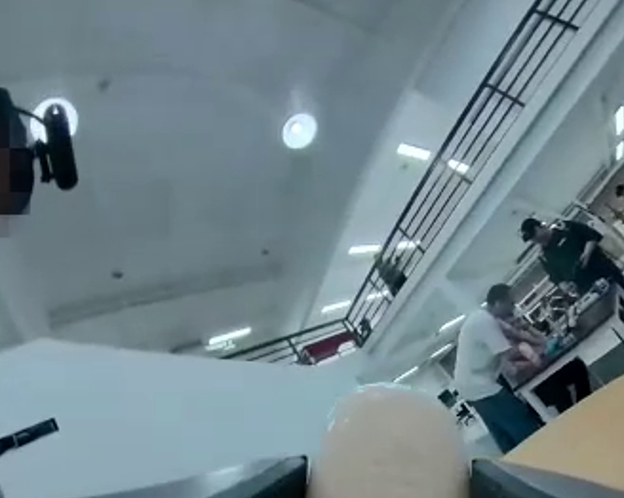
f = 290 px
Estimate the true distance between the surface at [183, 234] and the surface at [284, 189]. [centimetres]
178.1cm
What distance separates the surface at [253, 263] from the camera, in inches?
224.7in
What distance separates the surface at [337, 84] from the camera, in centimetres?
411.5cm
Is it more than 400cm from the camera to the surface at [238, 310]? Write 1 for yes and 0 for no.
1
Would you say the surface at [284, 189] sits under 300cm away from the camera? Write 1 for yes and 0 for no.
0
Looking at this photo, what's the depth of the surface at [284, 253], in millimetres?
5774mm
